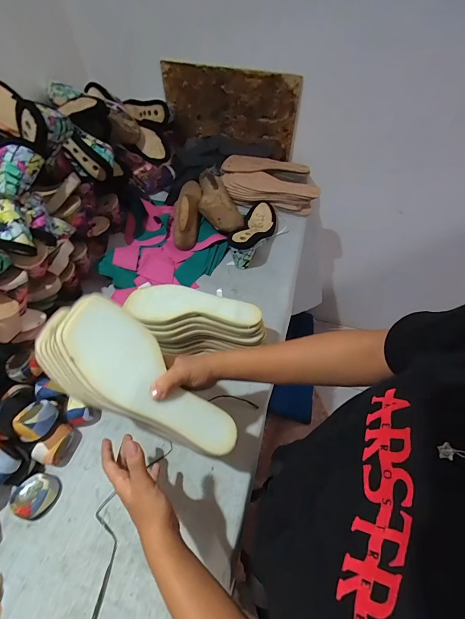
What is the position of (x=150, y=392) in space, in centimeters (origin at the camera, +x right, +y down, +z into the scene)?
(-9.0, 9.2, 34.8)

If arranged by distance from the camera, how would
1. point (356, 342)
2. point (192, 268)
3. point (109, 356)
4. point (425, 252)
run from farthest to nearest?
point (425, 252) > point (192, 268) > point (356, 342) > point (109, 356)

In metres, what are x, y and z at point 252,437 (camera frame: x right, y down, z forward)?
(0.033, 0.217, 0.535)

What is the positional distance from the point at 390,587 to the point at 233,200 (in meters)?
0.82

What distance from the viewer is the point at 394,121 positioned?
0.49 m

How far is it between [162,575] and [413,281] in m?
1.17

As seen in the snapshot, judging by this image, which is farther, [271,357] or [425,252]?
[425,252]

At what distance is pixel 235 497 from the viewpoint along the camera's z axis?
48.6 centimetres

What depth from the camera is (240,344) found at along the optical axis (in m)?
0.56

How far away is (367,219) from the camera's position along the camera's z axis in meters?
0.93

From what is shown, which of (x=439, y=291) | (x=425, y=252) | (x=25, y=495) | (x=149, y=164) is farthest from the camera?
(x=439, y=291)

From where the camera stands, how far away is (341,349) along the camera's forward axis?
0.39 m

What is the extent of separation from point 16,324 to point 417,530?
0.58 meters

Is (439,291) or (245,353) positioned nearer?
(245,353)

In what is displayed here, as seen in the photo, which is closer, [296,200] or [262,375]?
[262,375]

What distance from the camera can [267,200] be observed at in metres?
0.82

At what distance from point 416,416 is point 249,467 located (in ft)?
1.22

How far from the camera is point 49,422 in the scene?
0.50 metres

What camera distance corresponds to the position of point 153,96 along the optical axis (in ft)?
2.83

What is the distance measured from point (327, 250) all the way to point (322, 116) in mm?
698

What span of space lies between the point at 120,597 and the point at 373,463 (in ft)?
1.41

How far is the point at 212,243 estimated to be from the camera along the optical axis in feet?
2.50

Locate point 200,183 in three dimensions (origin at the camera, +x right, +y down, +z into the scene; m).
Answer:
(-0.088, -0.349, 0.871)
